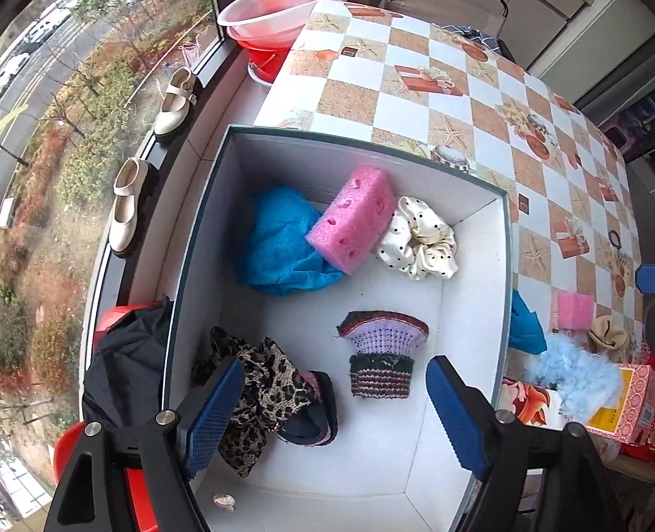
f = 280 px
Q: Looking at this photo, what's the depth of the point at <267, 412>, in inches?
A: About 6.7 inches.
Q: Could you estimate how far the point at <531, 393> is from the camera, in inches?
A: About 7.1 inches.
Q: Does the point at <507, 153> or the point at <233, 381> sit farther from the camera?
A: The point at <507, 153>.
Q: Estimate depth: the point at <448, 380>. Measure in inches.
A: About 3.5 inches.
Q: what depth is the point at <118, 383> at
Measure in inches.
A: About 13.2 inches.
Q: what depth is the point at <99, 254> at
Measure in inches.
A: About 23.1 inches.
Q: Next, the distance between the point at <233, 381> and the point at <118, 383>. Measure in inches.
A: About 16.3 inches.
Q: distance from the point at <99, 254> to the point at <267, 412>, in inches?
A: About 29.0 inches.
